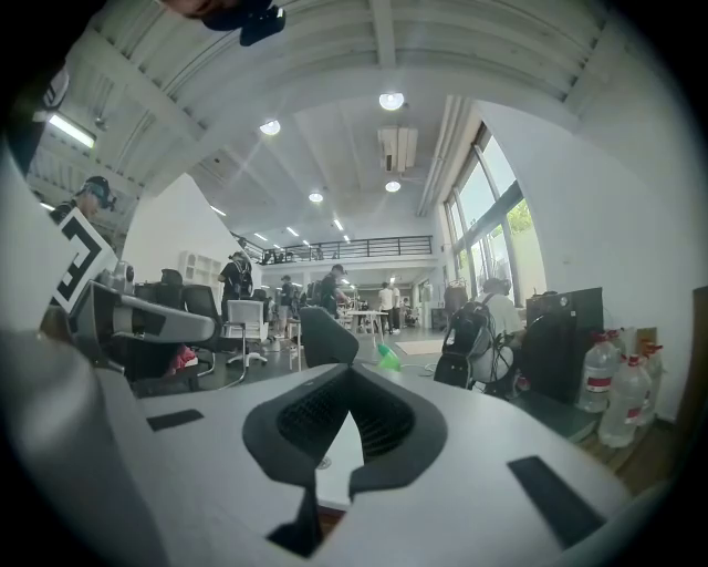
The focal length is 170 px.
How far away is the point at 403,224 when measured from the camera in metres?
6.292

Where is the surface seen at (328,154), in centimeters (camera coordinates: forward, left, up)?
(456.4, 81.9, 400.1)

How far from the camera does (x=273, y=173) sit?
5.025 meters

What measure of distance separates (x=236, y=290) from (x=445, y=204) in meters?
6.372

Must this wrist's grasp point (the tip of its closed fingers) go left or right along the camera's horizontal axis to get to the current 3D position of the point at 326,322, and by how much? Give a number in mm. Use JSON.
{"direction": "left", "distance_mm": 120}

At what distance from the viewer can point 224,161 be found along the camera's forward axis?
4.036 metres

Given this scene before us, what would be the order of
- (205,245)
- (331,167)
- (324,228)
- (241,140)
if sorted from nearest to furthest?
1. (205,245)
2. (241,140)
3. (331,167)
4. (324,228)

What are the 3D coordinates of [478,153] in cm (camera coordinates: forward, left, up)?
(263.9, -275.7, 279.9)

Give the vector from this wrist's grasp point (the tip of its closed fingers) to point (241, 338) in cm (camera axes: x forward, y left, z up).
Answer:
(156.5, 129.4, -62.5)

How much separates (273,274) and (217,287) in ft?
12.234

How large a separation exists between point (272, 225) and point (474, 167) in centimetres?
826.1

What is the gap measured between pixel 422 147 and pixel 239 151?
5.592 metres

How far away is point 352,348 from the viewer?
0.753 meters

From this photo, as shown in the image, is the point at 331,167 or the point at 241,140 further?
the point at 331,167

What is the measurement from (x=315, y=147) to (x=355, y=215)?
10.019 ft

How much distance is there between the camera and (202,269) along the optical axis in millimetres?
2965

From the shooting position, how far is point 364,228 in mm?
6679

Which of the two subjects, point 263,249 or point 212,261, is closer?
point 212,261

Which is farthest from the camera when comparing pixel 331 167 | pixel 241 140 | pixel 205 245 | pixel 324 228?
pixel 324 228

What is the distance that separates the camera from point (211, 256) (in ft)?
10.598

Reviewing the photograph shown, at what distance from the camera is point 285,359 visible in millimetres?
2365

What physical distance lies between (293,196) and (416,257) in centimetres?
540.9

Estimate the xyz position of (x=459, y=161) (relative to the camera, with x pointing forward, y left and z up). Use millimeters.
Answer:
(3326, -2721, 3054)

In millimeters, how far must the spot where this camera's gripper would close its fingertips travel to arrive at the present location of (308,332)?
885

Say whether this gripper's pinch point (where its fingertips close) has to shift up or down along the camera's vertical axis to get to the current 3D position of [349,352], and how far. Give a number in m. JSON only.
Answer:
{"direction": "down", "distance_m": 0.291}

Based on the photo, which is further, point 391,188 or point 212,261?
point 391,188

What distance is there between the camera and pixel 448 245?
483.5 cm
